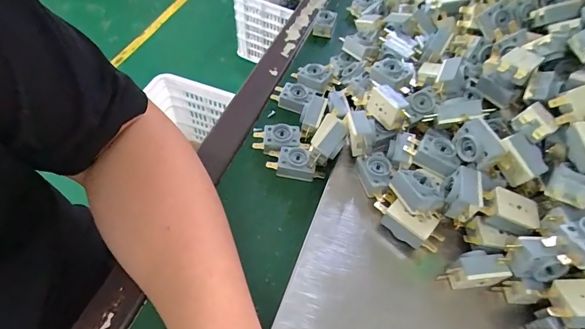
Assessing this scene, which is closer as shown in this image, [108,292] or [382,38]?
[108,292]

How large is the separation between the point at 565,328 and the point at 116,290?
1.075 ft

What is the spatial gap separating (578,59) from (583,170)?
0.136m

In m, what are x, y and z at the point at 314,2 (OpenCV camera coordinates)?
(0.035, -0.260, 0.566)

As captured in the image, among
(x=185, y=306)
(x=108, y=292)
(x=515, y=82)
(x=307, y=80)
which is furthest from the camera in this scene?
(x=307, y=80)

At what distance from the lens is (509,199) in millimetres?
282

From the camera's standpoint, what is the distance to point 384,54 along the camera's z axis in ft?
1.384

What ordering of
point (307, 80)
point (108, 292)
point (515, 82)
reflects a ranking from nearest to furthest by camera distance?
point (108, 292), point (515, 82), point (307, 80)

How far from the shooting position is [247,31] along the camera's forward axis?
1.534m

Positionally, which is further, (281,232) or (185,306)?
(281,232)

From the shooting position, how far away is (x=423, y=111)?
13.49 inches

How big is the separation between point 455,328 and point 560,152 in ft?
0.532

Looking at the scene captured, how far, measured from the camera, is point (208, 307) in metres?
0.210

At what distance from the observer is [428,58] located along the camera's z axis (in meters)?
0.388

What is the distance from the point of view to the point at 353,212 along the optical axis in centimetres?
31.3

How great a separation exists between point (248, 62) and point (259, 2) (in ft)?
1.139

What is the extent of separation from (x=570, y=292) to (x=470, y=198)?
0.087 metres

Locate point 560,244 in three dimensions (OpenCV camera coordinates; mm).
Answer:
(189, 56, 249)

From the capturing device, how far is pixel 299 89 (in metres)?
0.398

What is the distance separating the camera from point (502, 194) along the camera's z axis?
0.283m

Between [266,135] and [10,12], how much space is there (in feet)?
0.722

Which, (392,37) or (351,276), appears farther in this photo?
(392,37)

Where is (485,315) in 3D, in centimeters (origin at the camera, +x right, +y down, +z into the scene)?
(15.7, 12.3, 28.7)
